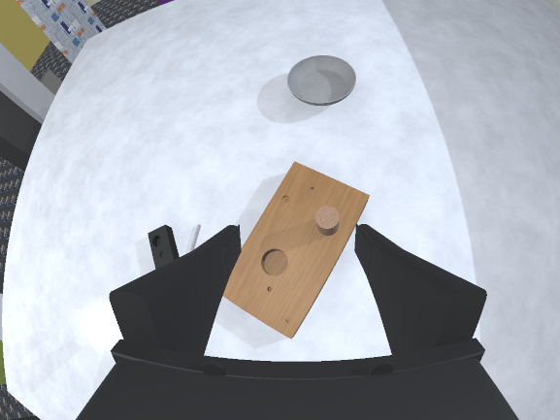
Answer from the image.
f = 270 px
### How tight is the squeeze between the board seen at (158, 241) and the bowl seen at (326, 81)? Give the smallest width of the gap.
11 inches

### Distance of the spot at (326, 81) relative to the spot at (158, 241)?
14 inches

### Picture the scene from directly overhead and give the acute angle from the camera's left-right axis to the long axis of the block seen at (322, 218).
59 degrees

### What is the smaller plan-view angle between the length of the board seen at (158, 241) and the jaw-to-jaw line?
67 degrees

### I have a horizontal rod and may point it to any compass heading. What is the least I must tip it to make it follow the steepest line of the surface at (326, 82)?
0 degrees

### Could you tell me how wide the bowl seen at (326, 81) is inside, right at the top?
4 inches

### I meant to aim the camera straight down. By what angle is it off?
21 degrees

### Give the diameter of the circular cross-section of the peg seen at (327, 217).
1 inch

